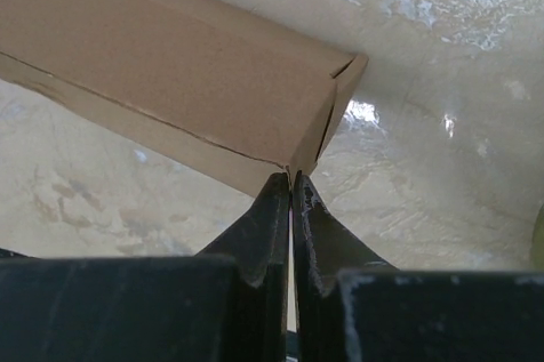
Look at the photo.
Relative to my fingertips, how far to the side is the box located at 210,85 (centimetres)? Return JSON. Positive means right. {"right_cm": -2.4}
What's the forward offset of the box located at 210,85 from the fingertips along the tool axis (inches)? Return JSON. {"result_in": 0.6}
